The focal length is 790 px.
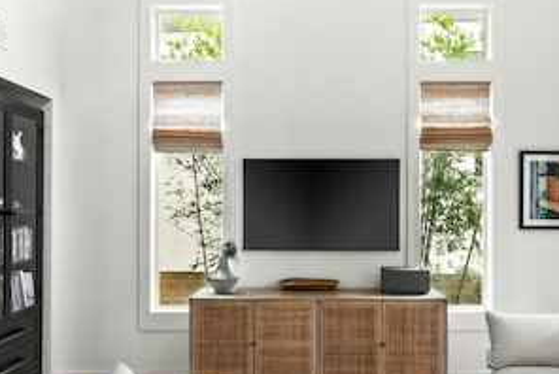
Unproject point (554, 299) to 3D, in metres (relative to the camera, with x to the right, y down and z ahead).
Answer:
(2.03, 0.83, 5.70)

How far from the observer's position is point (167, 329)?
5.82 m

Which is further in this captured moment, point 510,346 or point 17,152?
point 17,152

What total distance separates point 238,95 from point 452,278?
2088 mm

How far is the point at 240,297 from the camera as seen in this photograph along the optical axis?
5.31 m

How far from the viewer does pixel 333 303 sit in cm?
527

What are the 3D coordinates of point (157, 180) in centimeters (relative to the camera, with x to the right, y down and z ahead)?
(-90, -5, 594)

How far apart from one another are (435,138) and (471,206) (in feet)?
1.94

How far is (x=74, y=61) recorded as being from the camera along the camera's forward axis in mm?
5866

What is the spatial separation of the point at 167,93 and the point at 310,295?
5.99 feet

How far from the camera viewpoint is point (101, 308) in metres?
5.84

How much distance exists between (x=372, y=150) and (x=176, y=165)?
147 cm

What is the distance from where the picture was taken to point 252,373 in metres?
5.27

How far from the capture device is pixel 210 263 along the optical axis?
233 inches

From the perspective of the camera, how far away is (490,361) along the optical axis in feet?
14.5

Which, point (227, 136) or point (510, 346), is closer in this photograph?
point (510, 346)

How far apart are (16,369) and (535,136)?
3.92m

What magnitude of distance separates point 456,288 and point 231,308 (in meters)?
1.73

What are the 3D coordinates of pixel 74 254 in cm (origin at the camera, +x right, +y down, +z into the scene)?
(-149, 49, 586)

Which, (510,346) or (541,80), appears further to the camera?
(541,80)

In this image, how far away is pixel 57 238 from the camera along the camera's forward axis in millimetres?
5801
